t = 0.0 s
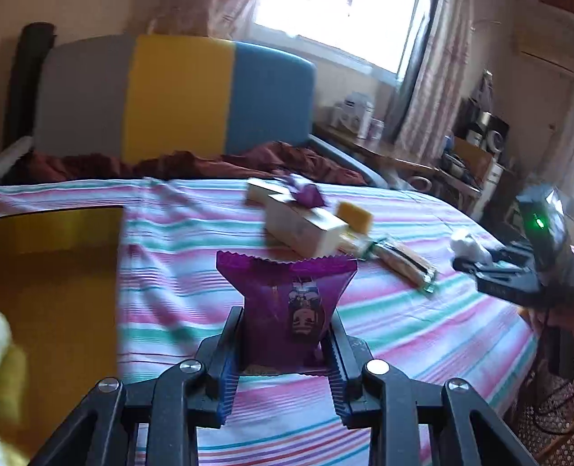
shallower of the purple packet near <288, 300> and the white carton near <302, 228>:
the purple packet
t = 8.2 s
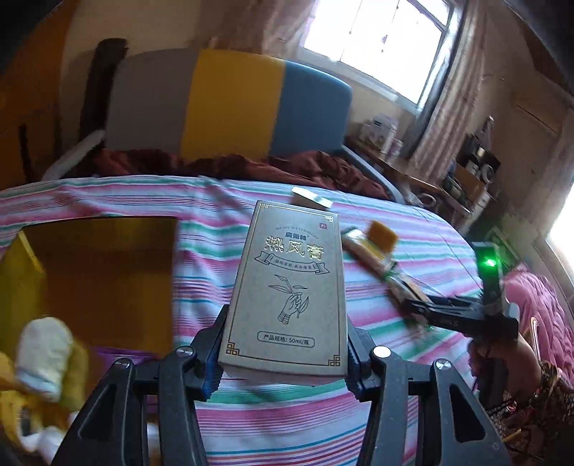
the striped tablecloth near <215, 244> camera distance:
28.9 cm
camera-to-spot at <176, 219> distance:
21.8 cm
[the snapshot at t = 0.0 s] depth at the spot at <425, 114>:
153.3 cm
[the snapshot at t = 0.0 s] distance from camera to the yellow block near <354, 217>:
42.0 cm
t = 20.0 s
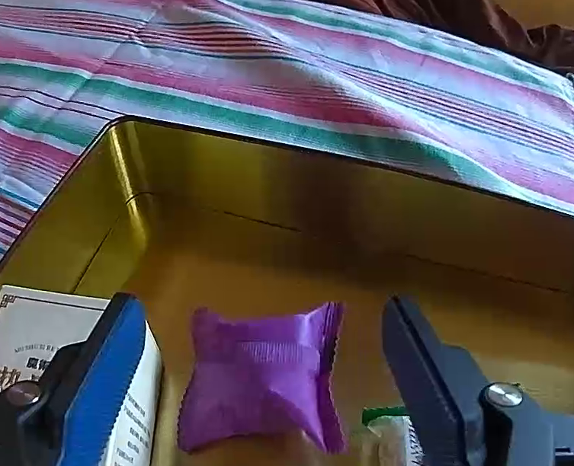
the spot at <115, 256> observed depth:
20.5 cm
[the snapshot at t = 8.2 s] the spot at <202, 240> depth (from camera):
28.1 cm
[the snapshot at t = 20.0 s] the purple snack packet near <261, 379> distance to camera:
14.9 cm
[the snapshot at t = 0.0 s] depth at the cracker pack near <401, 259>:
36.9 cm
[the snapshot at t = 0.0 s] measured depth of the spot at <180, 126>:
87.8 cm
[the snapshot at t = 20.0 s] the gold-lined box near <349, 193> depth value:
19.3 cm
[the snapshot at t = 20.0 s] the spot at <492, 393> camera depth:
7.7 cm
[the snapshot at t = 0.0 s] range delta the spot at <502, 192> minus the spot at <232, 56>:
126.9 cm
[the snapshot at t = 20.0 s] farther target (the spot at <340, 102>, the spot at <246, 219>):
the spot at <340, 102>
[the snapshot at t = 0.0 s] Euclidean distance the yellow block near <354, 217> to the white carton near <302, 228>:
11.7 cm
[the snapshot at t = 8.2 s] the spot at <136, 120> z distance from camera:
63.7 cm
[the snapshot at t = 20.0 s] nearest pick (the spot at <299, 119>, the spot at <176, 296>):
the spot at <176, 296>
